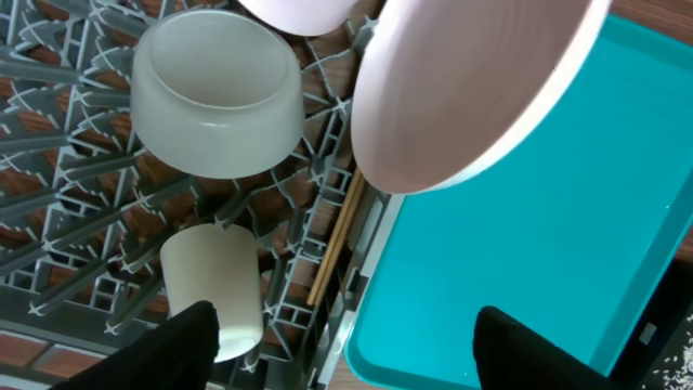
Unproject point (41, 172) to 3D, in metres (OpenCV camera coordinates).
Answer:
(-0.262, -0.020, 0.298)

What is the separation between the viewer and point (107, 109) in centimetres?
28.9

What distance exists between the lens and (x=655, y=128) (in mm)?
343

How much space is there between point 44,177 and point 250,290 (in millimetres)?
214

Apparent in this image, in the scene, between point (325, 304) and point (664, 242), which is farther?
point (664, 242)

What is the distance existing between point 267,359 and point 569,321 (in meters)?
0.329

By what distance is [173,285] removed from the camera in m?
0.247

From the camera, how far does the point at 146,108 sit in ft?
0.649

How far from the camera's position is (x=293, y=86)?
0.221m

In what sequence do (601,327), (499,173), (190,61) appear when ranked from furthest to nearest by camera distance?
(601,327)
(499,173)
(190,61)

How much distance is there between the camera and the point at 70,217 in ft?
1.013

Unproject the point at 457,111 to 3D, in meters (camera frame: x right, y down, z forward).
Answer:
(0.058, -0.045, 0.186)

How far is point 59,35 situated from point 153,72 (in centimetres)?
15.8

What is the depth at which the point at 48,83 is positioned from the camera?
0.283 meters

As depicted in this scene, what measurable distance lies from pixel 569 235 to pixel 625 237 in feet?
0.211

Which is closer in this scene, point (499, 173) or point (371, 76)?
point (371, 76)

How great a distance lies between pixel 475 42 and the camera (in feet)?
0.627

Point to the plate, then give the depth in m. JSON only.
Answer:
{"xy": [475, 88], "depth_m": 0.178}
